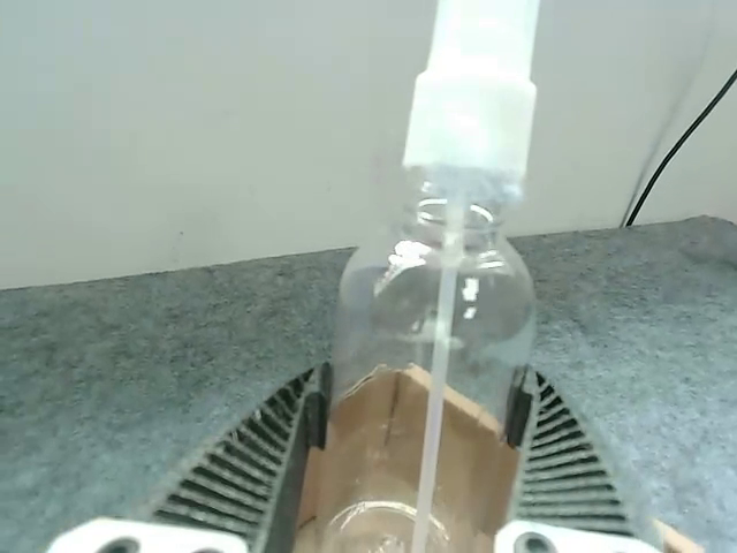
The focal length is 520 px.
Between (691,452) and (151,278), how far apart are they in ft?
0.912

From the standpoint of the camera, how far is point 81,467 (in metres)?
0.186

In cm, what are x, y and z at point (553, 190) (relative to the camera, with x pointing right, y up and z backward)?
(11.9, 6.0, -36.1)

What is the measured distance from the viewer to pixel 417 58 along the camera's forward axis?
28.5 centimetres

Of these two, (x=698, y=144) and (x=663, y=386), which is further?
(x=698, y=144)

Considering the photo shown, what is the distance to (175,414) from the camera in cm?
21.1

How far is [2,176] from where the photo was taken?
253 mm

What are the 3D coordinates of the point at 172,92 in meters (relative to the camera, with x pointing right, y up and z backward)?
(-0.104, 0.091, -0.258)

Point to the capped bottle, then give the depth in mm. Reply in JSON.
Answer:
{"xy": [443, 312], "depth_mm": 101}

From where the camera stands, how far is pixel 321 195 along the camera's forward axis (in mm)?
312

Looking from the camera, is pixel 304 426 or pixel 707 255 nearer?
pixel 304 426

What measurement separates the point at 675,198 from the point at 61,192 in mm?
411

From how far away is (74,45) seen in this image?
0.235 m

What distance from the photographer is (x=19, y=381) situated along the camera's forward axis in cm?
21.9

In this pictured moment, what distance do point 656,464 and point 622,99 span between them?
0.234 meters

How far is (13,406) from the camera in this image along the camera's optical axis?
208mm

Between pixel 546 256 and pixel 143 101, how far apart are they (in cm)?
25.6

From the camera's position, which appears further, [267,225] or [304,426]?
[267,225]
